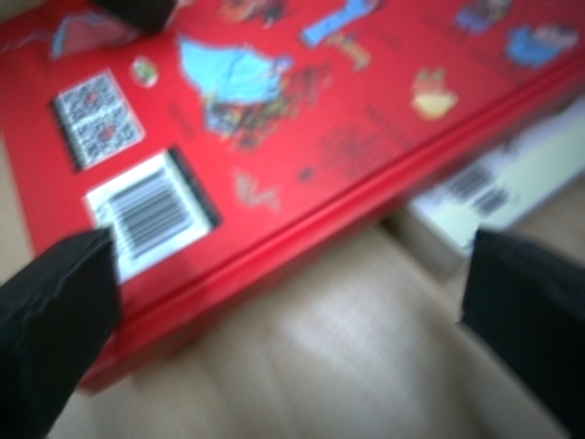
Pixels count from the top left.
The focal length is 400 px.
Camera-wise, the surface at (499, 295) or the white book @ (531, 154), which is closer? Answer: The surface at (499, 295).
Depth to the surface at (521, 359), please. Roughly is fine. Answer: 77mm.
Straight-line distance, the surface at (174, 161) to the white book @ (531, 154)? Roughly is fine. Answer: 106mm.
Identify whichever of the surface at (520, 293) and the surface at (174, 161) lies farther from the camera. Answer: The surface at (174, 161).
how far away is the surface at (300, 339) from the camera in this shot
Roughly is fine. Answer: 115mm.
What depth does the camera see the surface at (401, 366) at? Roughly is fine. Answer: 111mm.
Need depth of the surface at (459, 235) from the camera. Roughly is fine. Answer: 112mm.
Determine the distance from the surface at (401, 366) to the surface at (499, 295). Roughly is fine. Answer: 41mm.
